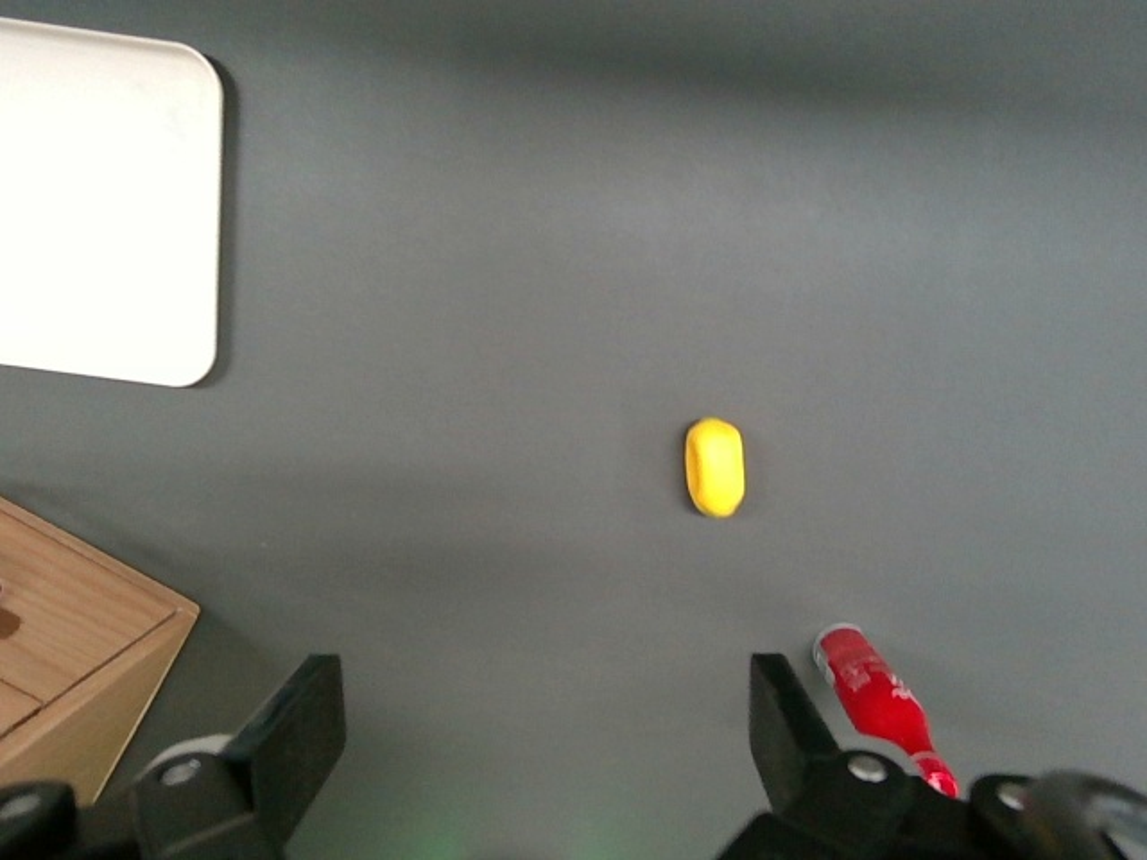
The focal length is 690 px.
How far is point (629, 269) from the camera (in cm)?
56.6
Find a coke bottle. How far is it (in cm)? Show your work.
Location: (879, 705)
Endpoints: (865, 735), (913, 695)
Span in the image = √((913 - 865)² + (735 - 695)²) = 62 px
True span ≈ 4.8 cm
Distance = focal length × true span / span in the image = 690 × 4.8 / 62 = 53.4 cm
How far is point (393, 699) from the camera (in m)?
0.640
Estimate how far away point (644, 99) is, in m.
0.540
